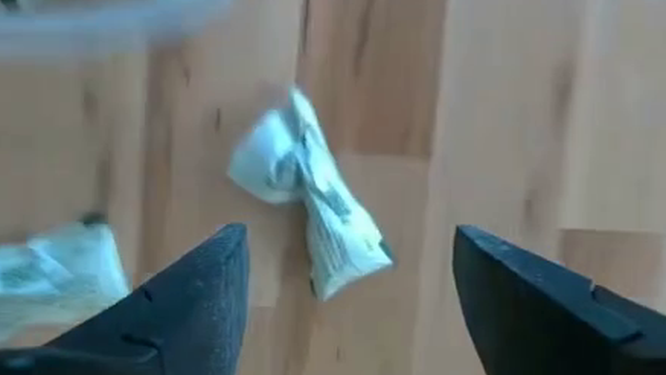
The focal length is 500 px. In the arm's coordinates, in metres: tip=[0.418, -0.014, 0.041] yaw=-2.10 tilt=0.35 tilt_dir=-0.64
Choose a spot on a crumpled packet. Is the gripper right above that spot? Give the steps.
Crumpled packet: pixel (311, 195)
Spot straight below the gripper: (340, 221)
Error right in the image ~ -0.009 m
Error up in the image ~ 0.007 m
Image right, in the arm's axes = (cos(yaw), sin(yaw)) = (cos(-2.10), sin(-2.10)) = (-0.505, -0.863)
Image up, in the arm's axes = (-sin(yaw), cos(yaw)) = (0.863, -0.505)
Move = error right * image right + error up * image up = -0.009 * (-0.505, -0.863) + 0.007 * (0.863, -0.505) = (0.011, 0.004) m
Target = tip + move = (0.418, -0.014) + (0.011, 0.004) = (0.429, -0.010) m
Distance to move = sqrt(0.011**2 + 0.004**2) = 0.012 m
Lined up (within 0.02 m)? 0.012 < 0.02, so yes
